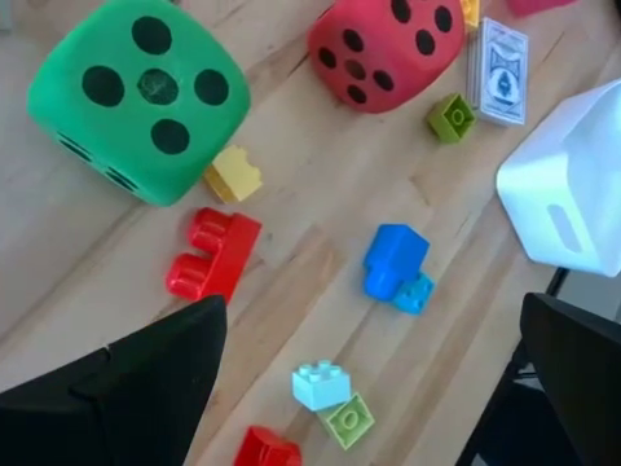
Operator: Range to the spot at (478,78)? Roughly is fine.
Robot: 39 cm.
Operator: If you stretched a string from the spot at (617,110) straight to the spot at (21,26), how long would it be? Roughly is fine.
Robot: 54 cm.
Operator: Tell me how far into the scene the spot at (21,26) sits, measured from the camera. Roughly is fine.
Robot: 24 cm.
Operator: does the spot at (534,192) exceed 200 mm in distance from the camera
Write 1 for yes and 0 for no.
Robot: 1
